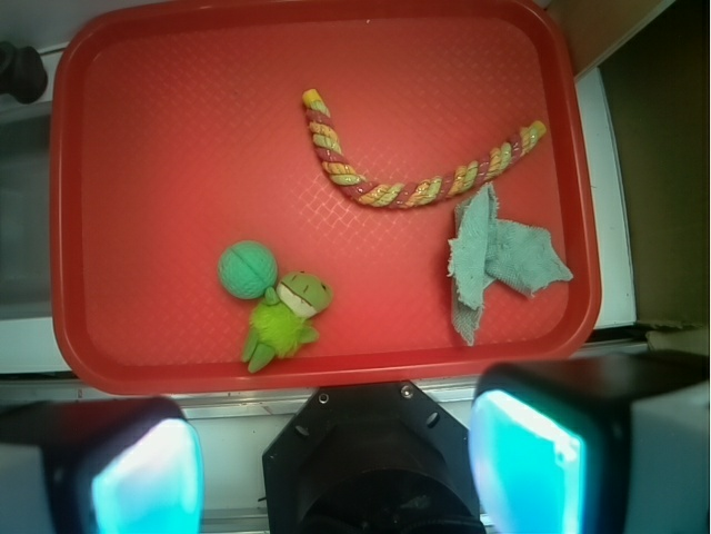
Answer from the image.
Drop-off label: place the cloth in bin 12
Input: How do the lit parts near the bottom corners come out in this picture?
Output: Overexposed, with a bright cyan glow
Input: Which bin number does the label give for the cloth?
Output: The label says the cloth goes in bin 12.
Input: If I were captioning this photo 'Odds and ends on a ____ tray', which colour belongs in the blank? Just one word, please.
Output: Red
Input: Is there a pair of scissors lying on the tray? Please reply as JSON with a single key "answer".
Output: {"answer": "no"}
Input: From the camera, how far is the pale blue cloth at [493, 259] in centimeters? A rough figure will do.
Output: 26
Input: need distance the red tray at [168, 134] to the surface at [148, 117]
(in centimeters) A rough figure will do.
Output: 2
